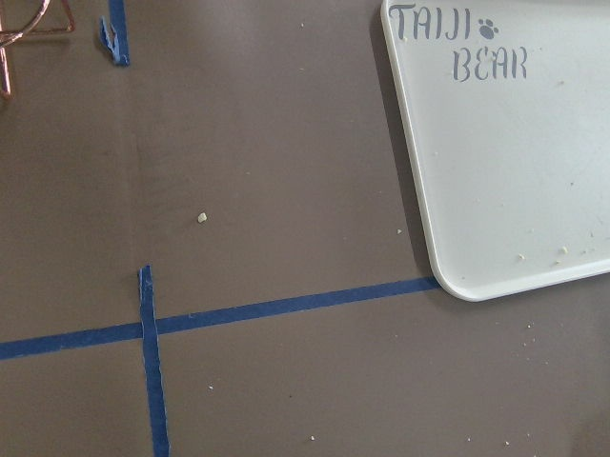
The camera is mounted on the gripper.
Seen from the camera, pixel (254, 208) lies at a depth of 30.9 cm.
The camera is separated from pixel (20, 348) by 25.8 cm.
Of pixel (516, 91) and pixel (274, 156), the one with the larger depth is pixel (516, 91).
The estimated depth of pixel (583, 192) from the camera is 39.6 cm.
